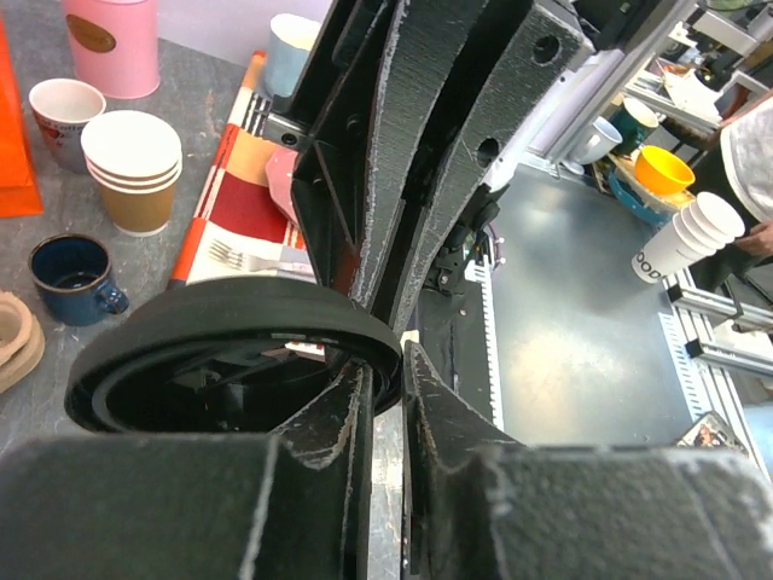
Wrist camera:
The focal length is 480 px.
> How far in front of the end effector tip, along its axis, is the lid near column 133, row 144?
About 13.1 inches.
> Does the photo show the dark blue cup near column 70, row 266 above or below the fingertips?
In the photo, the dark blue cup near column 70, row 266 is above the fingertips.
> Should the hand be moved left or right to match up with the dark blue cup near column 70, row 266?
Hmm, left.
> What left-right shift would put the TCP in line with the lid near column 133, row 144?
Close to 10.2 inches to the left.
